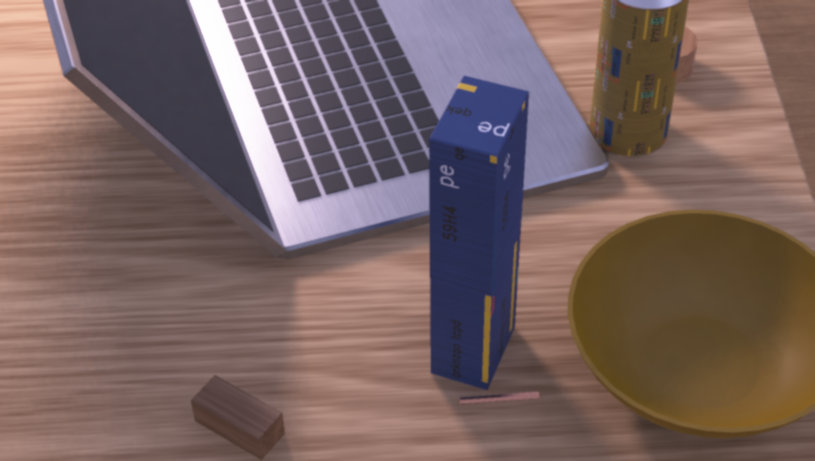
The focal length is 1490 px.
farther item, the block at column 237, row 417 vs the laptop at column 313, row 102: The laptop
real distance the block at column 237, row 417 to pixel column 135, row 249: 0.168 meters
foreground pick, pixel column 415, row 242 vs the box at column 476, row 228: The box at column 476, row 228
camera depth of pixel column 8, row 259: 0.943 meters
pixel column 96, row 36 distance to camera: 0.839 meters
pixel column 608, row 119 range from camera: 0.975 meters
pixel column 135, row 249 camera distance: 0.948 meters
